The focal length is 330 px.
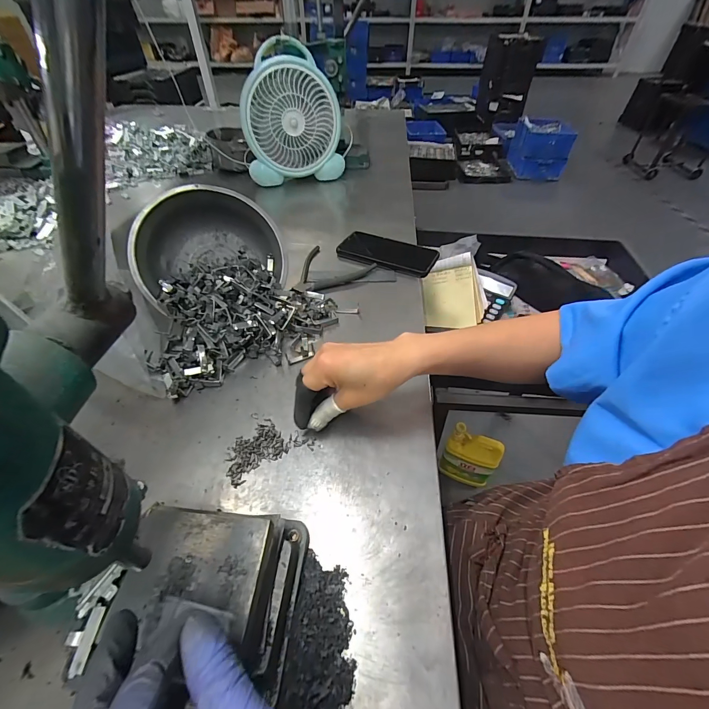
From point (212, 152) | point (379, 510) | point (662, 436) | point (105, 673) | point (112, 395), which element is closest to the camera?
point (105, 673)

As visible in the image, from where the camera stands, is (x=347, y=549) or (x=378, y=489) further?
(x=378, y=489)

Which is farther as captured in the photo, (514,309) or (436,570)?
(514,309)

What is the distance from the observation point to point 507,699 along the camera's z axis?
0.853 ft

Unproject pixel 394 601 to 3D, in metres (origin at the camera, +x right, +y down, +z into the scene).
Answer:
(0.029, 0.182, 0.247)

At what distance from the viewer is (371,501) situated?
0.297 meters

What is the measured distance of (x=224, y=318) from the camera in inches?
16.74

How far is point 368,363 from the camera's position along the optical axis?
11.63 inches

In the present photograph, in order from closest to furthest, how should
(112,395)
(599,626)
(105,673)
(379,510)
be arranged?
(105,673) → (599,626) → (379,510) → (112,395)

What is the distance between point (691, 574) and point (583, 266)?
0.811 meters

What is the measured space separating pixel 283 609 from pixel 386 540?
92 millimetres

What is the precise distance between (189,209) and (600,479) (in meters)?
0.524

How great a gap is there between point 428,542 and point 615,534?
13.0 cm

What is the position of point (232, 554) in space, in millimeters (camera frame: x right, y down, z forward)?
(-78, 129, 215)

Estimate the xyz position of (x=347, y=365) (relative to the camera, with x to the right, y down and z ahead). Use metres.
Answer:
(-0.006, 0.009, 0.293)

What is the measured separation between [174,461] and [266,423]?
9.2 cm

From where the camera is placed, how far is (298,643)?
225 mm

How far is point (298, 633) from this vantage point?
0.228m

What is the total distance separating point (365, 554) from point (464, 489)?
2.799ft

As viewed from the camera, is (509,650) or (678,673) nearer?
(678,673)

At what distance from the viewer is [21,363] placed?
12.2 cm

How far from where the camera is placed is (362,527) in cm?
28.2

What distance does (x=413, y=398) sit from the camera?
372mm
